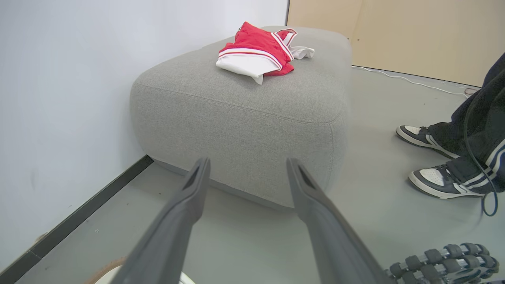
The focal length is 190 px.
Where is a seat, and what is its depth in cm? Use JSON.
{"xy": [244, 114], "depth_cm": 37.9}
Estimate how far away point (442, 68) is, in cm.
167.3
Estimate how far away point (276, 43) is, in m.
0.449
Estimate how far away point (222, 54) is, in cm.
43.4
